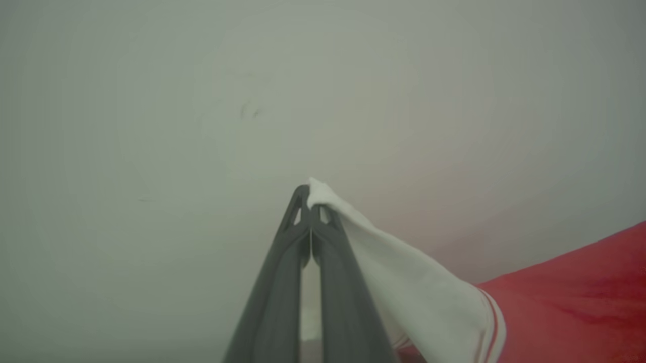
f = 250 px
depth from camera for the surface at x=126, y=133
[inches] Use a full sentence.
The surface at x=126, y=133 has a depth from the camera of 8.8 inches.
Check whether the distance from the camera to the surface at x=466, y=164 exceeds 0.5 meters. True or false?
False.
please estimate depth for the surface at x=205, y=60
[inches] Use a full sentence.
Seen from the camera, the surface at x=205, y=60 lies at a depth of 8.2 inches.
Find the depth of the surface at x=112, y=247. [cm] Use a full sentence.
Relative to the camera, the surface at x=112, y=247 sits at a depth of 26.9 centimeters.
